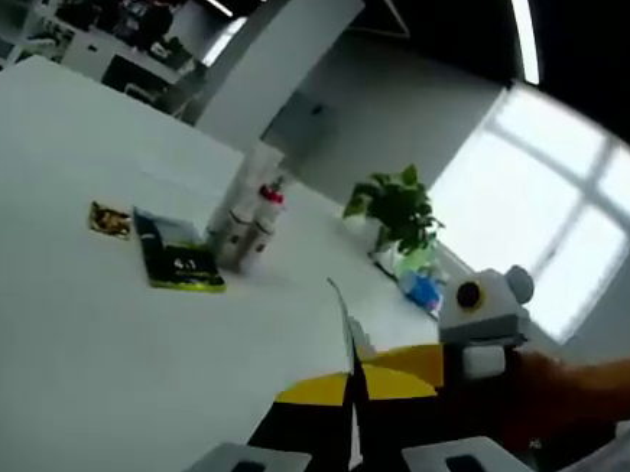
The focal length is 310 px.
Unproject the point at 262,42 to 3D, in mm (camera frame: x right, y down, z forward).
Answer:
(-534, -1775, 2409)

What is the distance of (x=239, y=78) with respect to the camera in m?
2.535

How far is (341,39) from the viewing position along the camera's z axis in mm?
3595

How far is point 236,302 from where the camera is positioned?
400 mm

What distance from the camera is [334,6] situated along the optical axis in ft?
8.105

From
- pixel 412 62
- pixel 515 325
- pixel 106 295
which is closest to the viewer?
pixel 515 325

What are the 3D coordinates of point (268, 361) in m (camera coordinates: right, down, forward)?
(-0.058, 0.147, 0.338)

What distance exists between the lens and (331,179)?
3157 mm

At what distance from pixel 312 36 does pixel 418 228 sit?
2477 millimetres

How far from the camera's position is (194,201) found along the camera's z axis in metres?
0.573

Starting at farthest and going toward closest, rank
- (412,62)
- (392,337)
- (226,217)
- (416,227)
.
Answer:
(412,62) → (416,227) → (392,337) → (226,217)

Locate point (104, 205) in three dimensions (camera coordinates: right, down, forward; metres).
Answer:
(-0.302, -0.041, 0.362)

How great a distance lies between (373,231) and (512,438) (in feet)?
3.314

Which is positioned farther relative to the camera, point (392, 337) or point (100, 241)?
point (392, 337)

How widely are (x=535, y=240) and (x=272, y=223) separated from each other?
2317mm

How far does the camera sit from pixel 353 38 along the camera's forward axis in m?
3.489

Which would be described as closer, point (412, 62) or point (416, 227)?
point (416, 227)

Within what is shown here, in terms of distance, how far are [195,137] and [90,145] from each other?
56.1cm

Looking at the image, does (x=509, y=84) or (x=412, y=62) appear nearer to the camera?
(x=509, y=84)

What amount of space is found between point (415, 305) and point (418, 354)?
86.9cm

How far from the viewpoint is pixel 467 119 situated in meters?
2.457

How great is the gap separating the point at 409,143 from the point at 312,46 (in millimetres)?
1398

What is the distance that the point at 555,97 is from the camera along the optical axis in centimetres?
194.1
